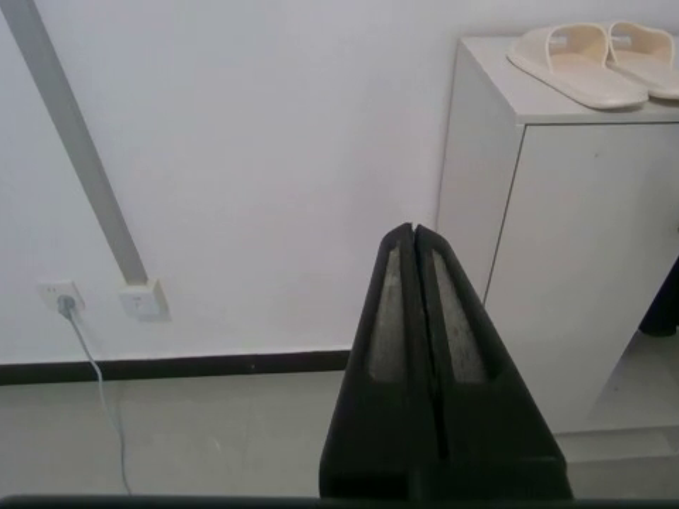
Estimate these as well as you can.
<question>Who's closer to the camera, point (215, 484) or point (68, 71)?</question>
<answer>point (68, 71)</answer>
<question>depth from camera for point (125, 84)
(Unit: m)</question>
<answer>approximately 0.65 m</answer>
<question>Which has the larger distance to the camera, point (321, 313) or point (98, 190)?</question>
<answer>point (321, 313)</answer>
<question>What distance is point (14, 342) from the camera at, in m?</question>
<answer>approximately 0.95 m</answer>
<question>How far from the camera would you say point (190, 392) is, in m?</question>
<answer>approximately 0.99 m</answer>
<question>Let me check the distance from point (321, 313) to point (14, 342). (Unit: m)</question>
<answer>approximately 0.60 m</answer>
<question>Length of the straight line joining point (215, 484) and point (125, 84), in m?</question>
<answer>approximately 0.70 m</answer>
